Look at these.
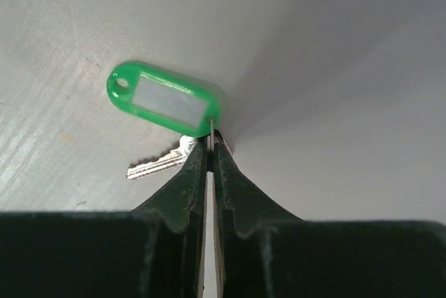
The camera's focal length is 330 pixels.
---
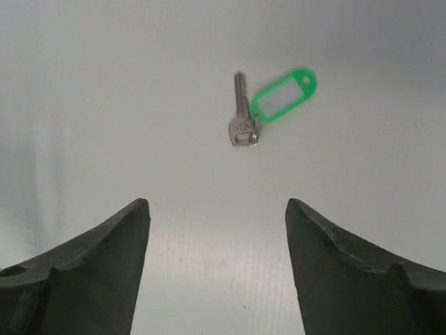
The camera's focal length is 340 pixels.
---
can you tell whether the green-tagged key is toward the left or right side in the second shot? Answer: Right
